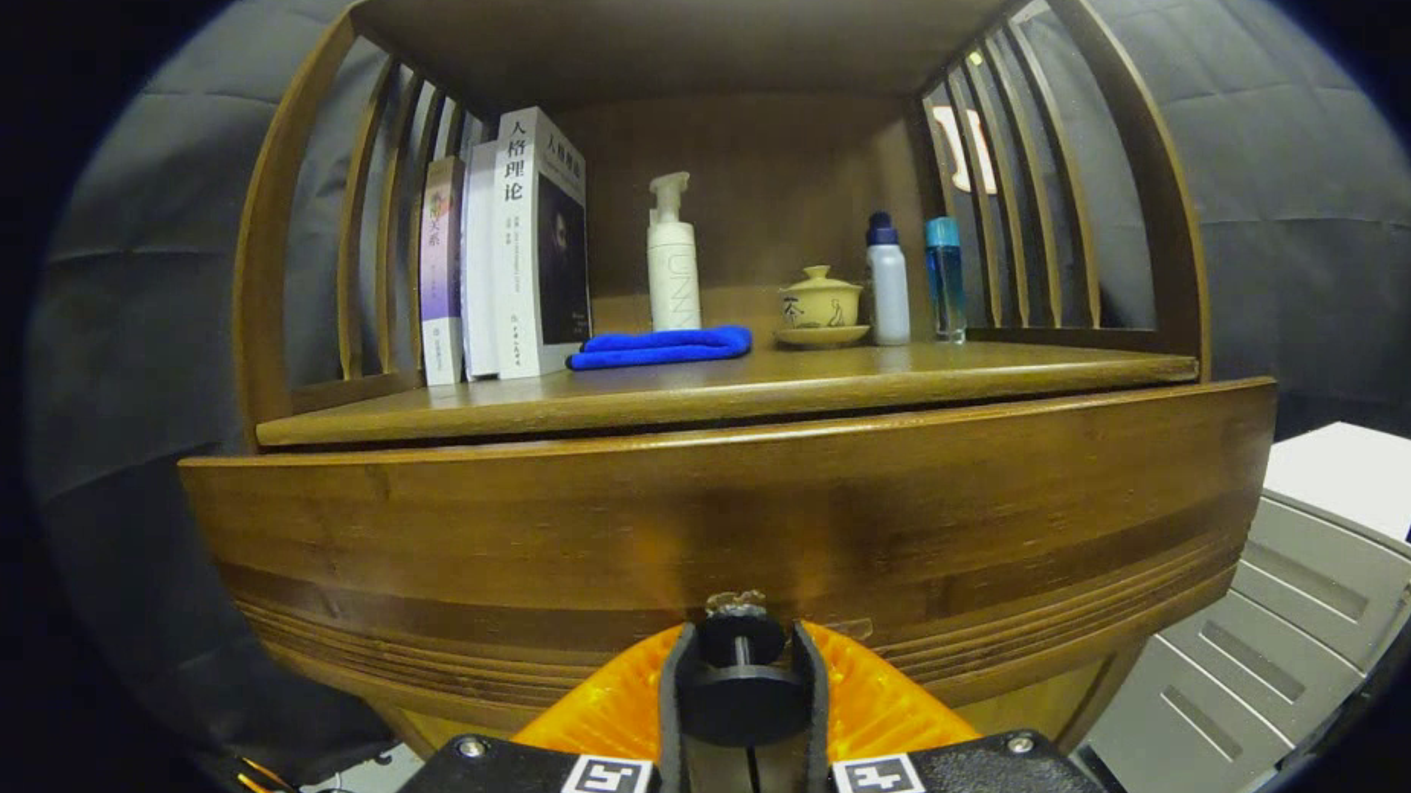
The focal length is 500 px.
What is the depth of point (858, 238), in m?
0.516
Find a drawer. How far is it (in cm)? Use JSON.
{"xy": [731, 528], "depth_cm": 14.7}
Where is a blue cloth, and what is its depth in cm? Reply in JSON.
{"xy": [659, 346], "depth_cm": 38.4}
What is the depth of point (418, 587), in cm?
14.7
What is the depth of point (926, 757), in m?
0.065
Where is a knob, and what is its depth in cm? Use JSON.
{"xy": [740, 685], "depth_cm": 11.4}
